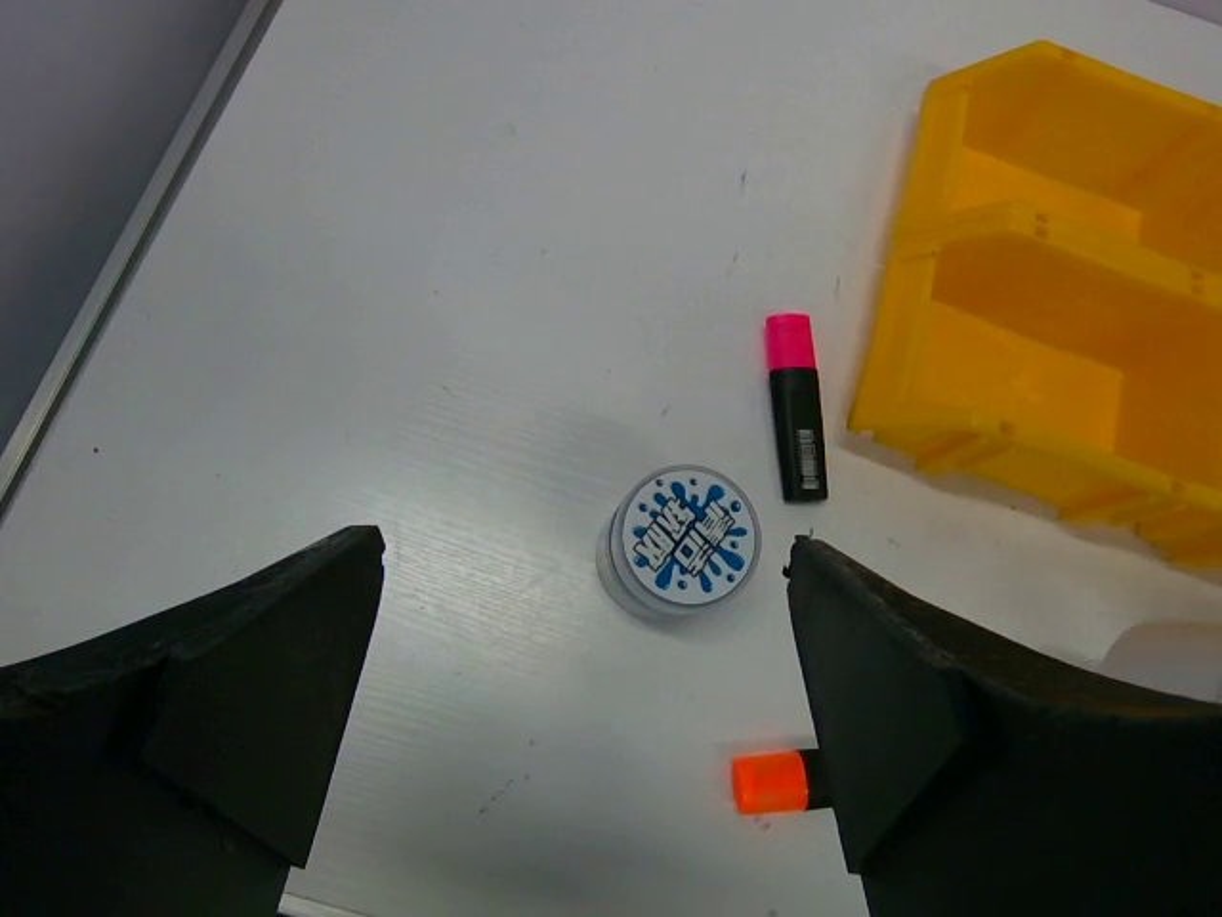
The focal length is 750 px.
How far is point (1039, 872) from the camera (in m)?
0.066
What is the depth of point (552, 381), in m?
0.408
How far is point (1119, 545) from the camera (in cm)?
42.5
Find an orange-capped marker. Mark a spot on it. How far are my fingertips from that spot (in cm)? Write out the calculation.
Where the fingertips would meet: pixel (580, 549), depth ≈ 14.9 cm
Orange-capped marker: pixel (787, 782), depth ≈ 35.2 cm
Forward = object depth − fingertip depth = 35.2 − 14.9 = 20.3 cm
Right of the fingertips ≈ 8.9 cm
Down from the fingertips ≈ 13.3 cm
Straight-line distance = √(forward² + right² + down²) = √(20.3² + 8.9² + 13.3²) = 25.8 cm
